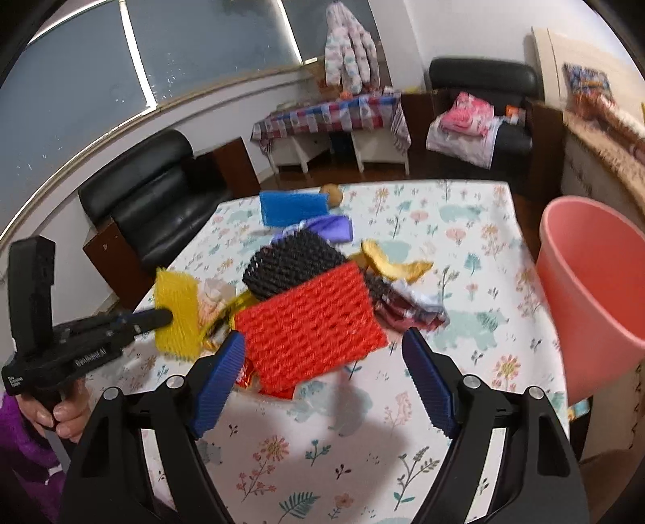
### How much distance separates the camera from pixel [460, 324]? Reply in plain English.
17.4 centimetres, roughly.

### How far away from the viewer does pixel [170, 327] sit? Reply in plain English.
19.0 centimetres, roughly.

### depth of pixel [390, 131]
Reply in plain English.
Somewhere near 131.1 centimetres.

